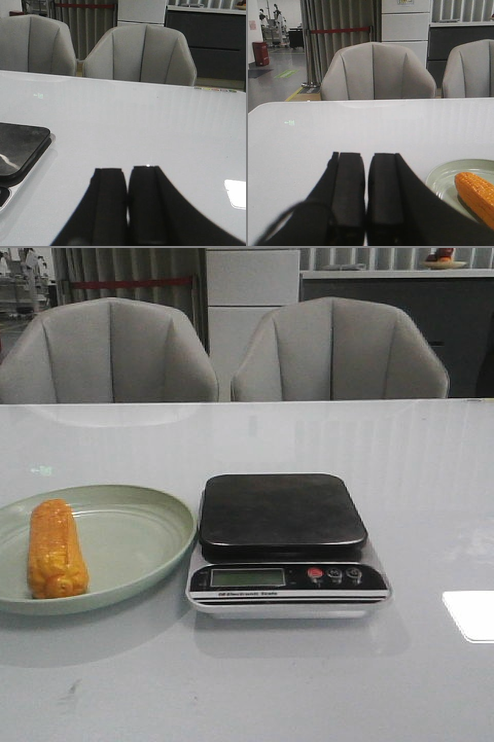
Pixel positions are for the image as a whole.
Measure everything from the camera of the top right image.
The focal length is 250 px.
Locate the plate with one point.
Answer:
[443,178]

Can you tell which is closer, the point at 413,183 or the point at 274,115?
the point at 413,183

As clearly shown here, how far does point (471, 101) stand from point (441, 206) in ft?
2.741

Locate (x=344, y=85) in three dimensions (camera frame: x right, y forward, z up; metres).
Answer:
(-0.119, 1.099, 0.166)

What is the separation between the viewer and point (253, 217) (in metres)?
0.372

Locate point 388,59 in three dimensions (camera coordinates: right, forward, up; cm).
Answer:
(8.1, 113.8, 29.2)

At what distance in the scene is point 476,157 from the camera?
20.26 inches

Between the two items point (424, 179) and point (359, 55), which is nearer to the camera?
point (424, 179)

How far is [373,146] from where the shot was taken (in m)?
0.563

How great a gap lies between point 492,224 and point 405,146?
0.262 m

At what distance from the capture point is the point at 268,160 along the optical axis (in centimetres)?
52.0

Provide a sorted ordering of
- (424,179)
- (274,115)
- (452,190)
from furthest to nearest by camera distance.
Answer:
(274,115) → (424,179) → (452,190)

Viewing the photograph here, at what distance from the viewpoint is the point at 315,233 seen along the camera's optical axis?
0.066 m

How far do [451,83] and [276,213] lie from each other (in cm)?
91.0

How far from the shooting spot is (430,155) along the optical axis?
0.525 metres

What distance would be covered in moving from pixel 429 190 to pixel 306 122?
0.639 meters

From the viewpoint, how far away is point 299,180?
17.86 inches

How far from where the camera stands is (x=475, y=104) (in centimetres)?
81.7
